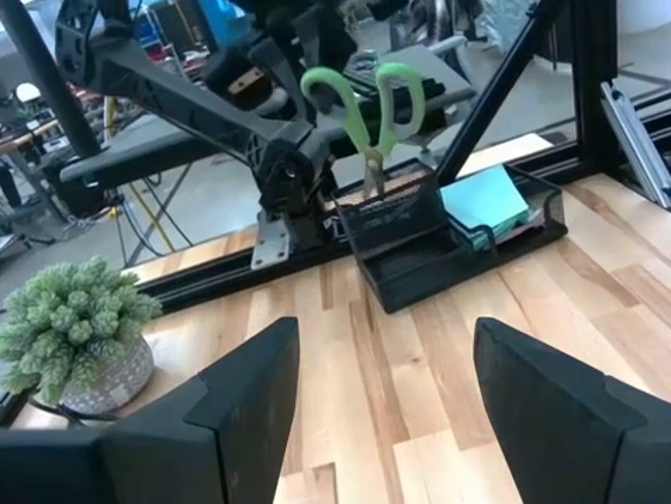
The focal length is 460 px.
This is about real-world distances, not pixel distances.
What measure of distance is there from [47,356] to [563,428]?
437 millimetres

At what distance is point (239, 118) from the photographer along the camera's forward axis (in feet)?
1.665

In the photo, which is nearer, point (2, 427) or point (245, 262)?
point (2, 427)

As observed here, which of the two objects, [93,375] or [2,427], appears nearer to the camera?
[93,375]

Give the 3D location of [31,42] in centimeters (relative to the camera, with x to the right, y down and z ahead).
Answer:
(-48.0, -33.0, 72.6)

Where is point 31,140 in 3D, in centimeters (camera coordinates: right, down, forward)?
(-225.1, -82.8, 340.6)

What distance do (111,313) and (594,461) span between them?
42.8cm

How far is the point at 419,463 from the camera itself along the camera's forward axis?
0.304 m

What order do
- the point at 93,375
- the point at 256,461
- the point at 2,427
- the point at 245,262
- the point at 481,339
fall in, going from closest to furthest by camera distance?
the point at 256,461
the point at 481,339
the point at 93,375
the point at 2,427
the point at 245,262

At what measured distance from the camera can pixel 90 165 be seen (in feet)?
2.787

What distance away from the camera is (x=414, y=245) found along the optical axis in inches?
19.49

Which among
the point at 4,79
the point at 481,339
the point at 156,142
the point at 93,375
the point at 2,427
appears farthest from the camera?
the point at 4,79

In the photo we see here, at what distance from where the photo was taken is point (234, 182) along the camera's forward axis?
3559 mm

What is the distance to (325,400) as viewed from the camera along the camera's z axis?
1.243 ft

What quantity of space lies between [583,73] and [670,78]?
9.121ft

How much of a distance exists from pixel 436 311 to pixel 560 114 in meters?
2.635

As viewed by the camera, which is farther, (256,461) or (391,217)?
(391,217)

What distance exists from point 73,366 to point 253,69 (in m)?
0.308

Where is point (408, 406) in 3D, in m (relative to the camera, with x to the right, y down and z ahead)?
(0.056, 0.118, 0.347)

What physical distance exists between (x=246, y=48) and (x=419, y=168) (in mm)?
216

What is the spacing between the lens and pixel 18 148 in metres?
3.354

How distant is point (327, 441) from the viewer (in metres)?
0.344

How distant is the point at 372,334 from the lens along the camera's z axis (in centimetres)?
43.1
